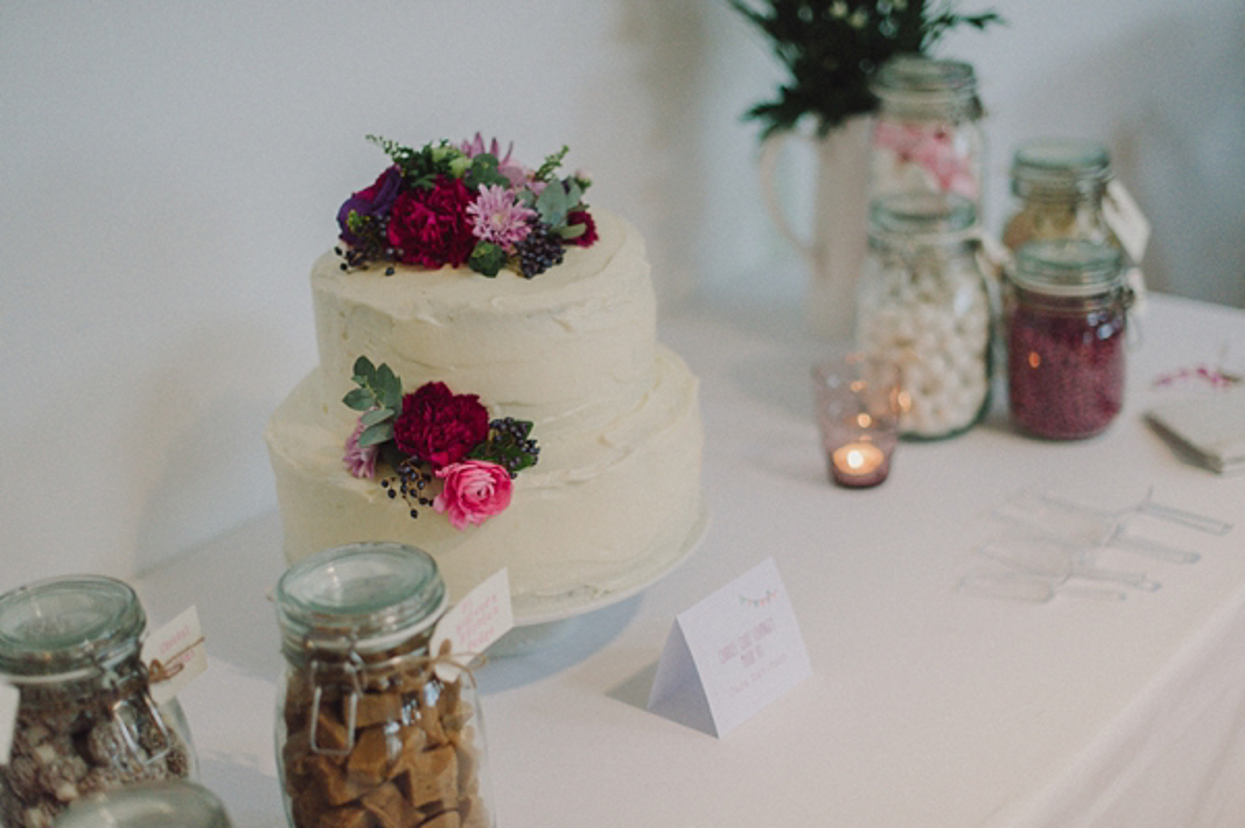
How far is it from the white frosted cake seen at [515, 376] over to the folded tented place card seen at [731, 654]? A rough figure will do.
0.2 meters
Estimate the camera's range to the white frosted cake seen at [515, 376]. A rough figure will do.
1.2 meters
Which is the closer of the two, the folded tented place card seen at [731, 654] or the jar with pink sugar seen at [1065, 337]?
the folded tented place card
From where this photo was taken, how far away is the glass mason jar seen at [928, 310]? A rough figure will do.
1.6 meters
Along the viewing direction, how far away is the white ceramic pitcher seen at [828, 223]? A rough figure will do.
1.8 meters
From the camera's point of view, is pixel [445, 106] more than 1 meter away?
yes
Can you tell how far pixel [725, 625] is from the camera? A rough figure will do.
1.2 meters
